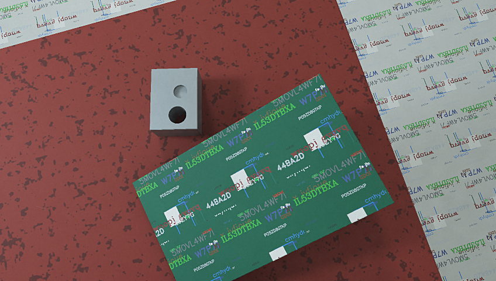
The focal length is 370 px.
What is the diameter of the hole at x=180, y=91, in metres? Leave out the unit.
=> 0.014
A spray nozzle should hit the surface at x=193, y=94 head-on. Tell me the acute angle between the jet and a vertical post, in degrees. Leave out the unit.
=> 0
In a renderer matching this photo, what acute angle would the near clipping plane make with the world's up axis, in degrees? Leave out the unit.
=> 79
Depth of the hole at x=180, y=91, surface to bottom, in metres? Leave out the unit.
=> 0.004
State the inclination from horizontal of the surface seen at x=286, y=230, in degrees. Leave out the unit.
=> 16
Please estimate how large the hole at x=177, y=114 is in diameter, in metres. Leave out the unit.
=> 0.018
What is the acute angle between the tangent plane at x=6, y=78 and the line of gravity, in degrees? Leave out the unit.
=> 90
